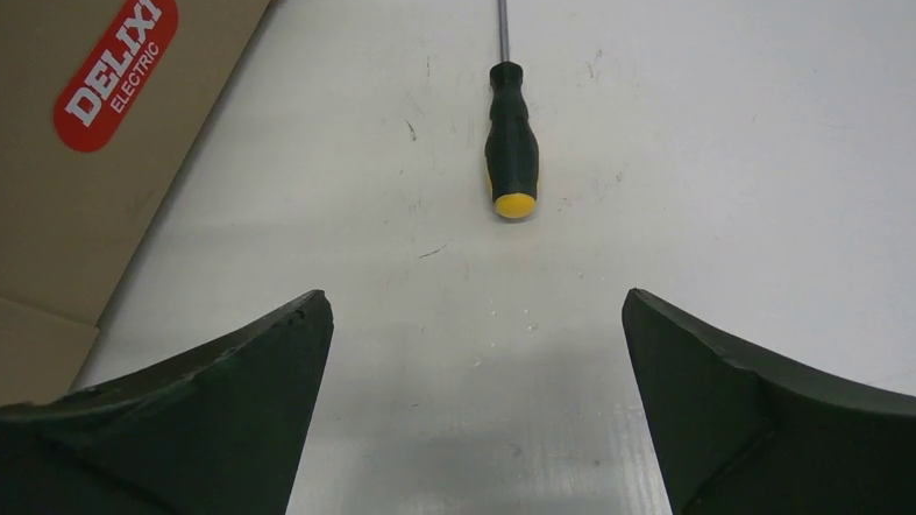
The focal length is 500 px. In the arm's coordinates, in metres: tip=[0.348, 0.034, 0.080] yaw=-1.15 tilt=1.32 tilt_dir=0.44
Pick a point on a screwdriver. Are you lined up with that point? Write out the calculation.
Screwdriver: at (512, 145)
Spot straight below the gripper: (490, 350)
Offset right in the picture ≈ 0.011 m
Offset up in the picture ≈ 0.087 m
Picture right, in the arm's axes = (cos(yaw), sin(yaw)) = (cos(-1.15), sin(-1.15)) = (0.408, -0.913)
Picture up, in the arm's axes = (-sin(yaw), cos(yaw)) = (0.913, 0.408)
Move = offset right × picture right + offset up × picture up = 0.011 × (0.408, -0.913) + 0.087 × (0.913, 0.408) = (0.084, 0.025) m
Target = tip + move = (0.348, 0.034) + (0.084, 0.025) = (0.432, 0.059) m
Distance to move = √(0.084² + 0.025²) = 0.088 m
Lined up (within 0.02 m)? 0.088 ≥ 0.02, so no
